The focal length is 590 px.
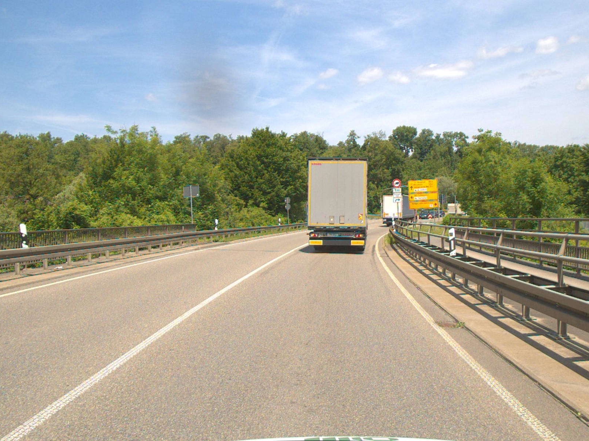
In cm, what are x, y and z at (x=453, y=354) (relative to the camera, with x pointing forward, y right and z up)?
(666, 180, -145)

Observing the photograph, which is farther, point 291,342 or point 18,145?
point 18,145

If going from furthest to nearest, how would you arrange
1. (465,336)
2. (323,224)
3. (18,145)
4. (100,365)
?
1. (18,145)
2. (323,224)
3. (465,336)
4. (100,365)

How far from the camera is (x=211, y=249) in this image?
27.5m

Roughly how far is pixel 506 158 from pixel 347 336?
29.6 meters

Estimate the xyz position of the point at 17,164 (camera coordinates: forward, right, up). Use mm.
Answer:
(69916, -31905, 6125)

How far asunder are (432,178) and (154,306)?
53072 mm

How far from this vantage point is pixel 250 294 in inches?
465

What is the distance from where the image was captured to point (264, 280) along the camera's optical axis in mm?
14564

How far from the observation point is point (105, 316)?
920cm

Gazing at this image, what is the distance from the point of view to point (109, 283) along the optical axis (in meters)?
13.7

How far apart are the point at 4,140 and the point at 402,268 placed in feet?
224

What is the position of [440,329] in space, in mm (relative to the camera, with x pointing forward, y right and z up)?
(8169, 2030, -1445)

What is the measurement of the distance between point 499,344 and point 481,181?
28.8m

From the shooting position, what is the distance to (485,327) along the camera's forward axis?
26.5 ft

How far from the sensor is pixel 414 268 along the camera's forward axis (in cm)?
1709

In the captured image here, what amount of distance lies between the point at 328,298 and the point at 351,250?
53.8 ft

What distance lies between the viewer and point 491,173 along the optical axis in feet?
110

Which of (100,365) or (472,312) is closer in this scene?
(100,365)

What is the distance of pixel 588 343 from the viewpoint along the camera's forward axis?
21.9ft

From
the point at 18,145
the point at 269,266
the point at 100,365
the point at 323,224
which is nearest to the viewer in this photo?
the point at 100,365

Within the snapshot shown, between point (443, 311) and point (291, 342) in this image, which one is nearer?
point (291, 342)

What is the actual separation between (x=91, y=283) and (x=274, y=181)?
51.1 metres
